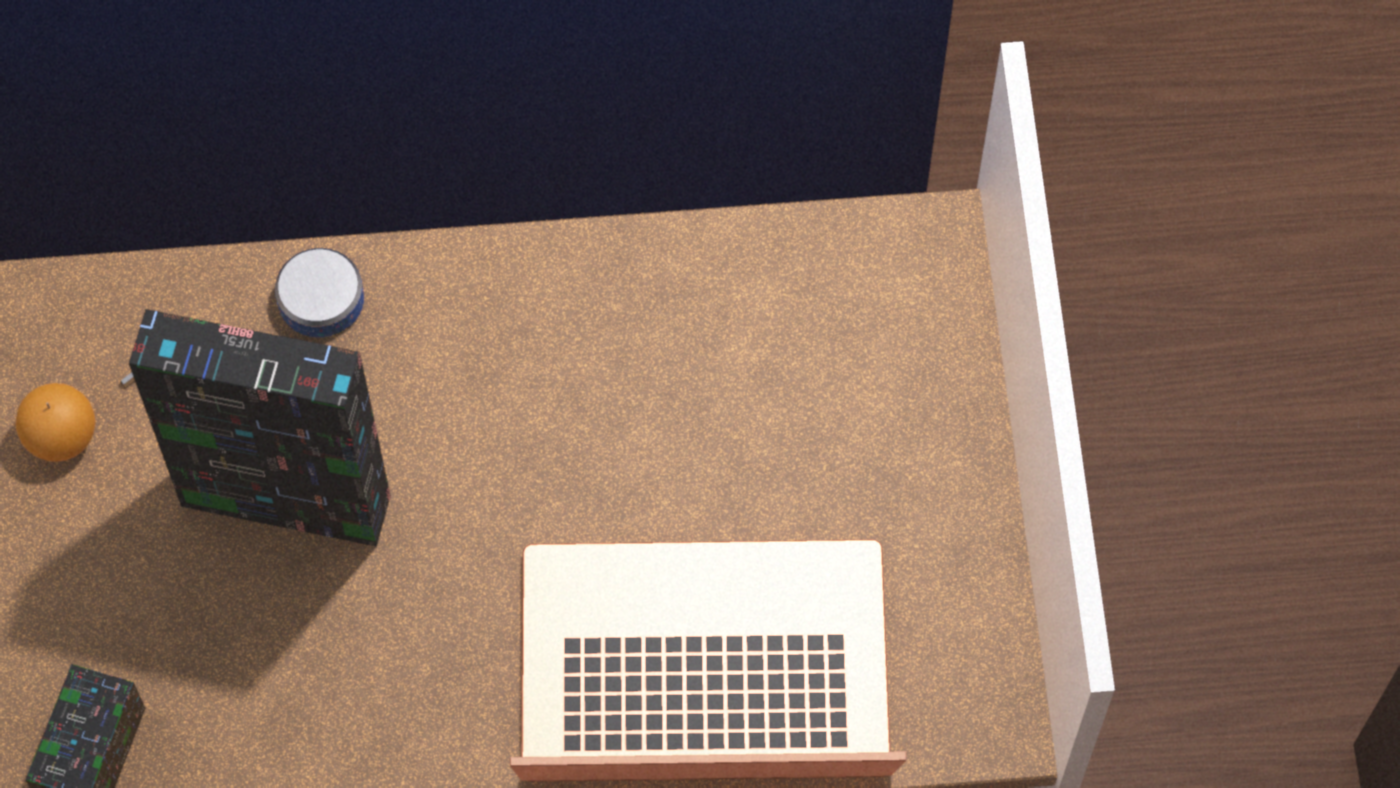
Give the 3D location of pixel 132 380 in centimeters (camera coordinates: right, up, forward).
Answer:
(-55.2, 1.3, 327.3)

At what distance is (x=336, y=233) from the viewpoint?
401.0 centimetres

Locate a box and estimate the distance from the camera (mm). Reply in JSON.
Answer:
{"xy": [263, 426], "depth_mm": 2988}

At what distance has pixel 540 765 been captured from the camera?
2901 mm

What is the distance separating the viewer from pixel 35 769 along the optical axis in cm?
304.0

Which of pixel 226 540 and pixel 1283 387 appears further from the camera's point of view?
pixel 1283 387

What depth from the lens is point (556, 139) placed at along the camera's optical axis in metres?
3.842

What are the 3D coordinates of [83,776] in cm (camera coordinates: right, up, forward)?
(-55.6, -34.5, 303.7)

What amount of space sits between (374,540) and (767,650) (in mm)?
388

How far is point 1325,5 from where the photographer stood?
4.379m

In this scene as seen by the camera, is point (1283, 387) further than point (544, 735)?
Yes

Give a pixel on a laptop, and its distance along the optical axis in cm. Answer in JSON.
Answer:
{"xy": [704, 661], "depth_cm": 315.1}

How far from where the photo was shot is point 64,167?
3.804 meters

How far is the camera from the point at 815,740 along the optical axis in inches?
122.79

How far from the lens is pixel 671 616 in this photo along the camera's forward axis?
316.9cm

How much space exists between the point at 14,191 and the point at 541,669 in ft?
3.489

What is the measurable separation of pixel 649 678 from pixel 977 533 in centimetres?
34.7

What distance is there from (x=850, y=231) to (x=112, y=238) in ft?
3.446

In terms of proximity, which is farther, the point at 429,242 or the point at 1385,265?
the point at 1385,265
